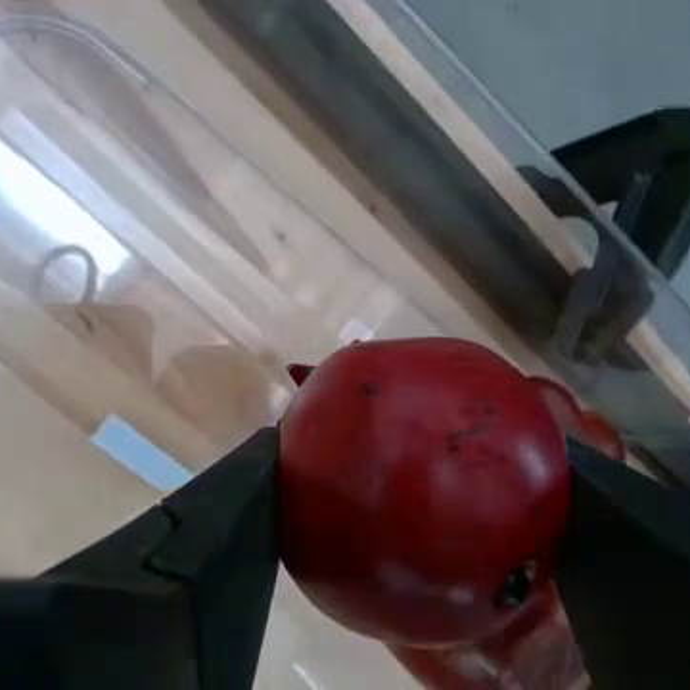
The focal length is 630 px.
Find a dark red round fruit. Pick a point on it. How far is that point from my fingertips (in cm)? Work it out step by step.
Where the fingertips would meet: pixel (412, 455), depth ≈ 10.9 cm
Dark red round fruit: pixel (420, 459), depth ≈ 7.8 cm
Forward = object depth - fingertip depth = 7.8 - 10.9 = -3.1 cm
Right of the fingertips ≈ -0.2 cm
Down from the fingertips ≈ -0.5 cm
Distance = √(forward² + right² + down²) = √((-3.1)² + (-0.2)² + (-0.5)²) = 3.1 cm
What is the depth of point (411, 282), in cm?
20.9
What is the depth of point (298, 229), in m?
0.19
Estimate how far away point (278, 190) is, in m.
0.19
